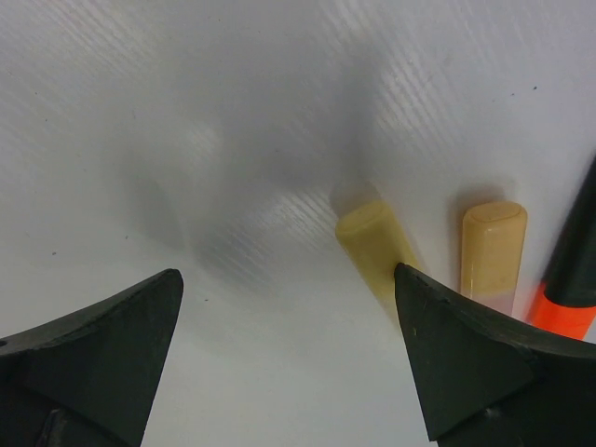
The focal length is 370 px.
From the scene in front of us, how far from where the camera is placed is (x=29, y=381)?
6.6 centimetres

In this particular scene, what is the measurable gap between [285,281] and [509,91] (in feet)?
0.398

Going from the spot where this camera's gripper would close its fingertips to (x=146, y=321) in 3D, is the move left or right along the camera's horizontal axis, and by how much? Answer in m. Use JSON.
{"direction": "left", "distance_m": 0.042}

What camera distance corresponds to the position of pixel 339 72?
0.125 m

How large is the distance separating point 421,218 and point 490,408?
0.096m

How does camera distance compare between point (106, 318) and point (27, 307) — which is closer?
point (106, 318)

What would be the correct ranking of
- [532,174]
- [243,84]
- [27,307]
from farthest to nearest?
[27,307] > [532,174] > [243,84]

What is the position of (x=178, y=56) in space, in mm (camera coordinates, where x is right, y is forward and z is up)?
(-40, 120, 56)

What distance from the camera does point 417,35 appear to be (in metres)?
0.119

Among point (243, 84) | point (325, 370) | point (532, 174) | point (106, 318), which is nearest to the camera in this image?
point (106, 318)

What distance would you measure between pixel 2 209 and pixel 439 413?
17.9 centimetres

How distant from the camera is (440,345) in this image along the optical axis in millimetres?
100

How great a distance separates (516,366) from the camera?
64 millimetres

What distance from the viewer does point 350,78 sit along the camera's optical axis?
0.413 feet

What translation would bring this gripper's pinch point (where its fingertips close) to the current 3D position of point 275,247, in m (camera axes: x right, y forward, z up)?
(-0.006, 0.017, 0.010)

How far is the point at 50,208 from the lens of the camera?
0.497ft

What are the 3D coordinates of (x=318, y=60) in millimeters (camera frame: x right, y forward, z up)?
(6, 122, 55)

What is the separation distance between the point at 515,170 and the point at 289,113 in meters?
0.094

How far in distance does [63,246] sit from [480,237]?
179 mm

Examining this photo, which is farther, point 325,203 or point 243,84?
point 325,203

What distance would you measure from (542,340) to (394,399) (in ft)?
0.632

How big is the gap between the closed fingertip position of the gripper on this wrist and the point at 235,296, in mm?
47

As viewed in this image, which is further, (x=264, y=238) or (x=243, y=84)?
(x=264, y=238)

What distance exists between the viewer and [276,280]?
178 millimetres

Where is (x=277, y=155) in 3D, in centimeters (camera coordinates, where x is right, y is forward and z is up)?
(-0.9, 14.1, 2.7)

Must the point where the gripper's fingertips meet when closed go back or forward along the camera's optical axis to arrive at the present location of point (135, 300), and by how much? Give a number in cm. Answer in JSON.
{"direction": "back", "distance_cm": 4.2}

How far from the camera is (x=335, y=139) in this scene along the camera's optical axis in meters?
0.138
